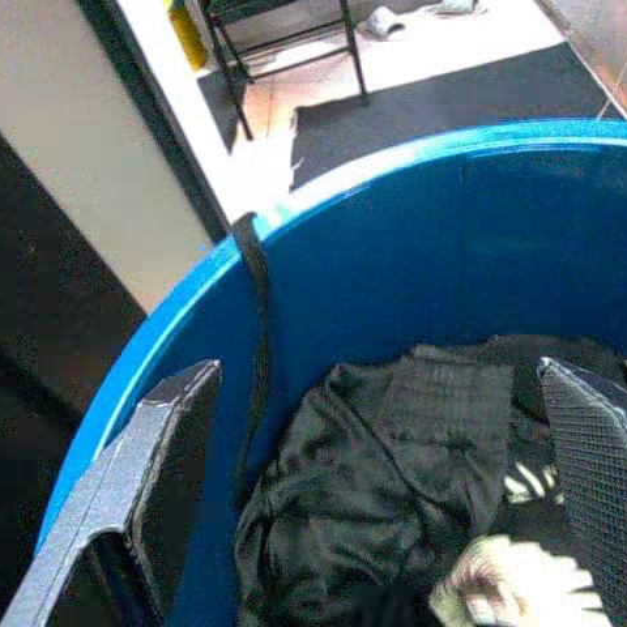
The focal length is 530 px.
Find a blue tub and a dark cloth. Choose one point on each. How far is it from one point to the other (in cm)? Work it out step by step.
Blue tub: at (601, 208), depth ≈ 22.9 cm
Dark cloth: at (383, 477), depth ≈ 26.8 cm
Offset across the image ≈ 15.6 cm
Depth offset = 26.8 − 22.9 = 3.9 cm
Straight-line distance = √(offset across the image² + depth offset²) = √(15.6² + 3.9²) = 16.1 cm
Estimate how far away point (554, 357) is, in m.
0.272
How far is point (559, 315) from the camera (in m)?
0.267
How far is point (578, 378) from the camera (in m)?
0.100
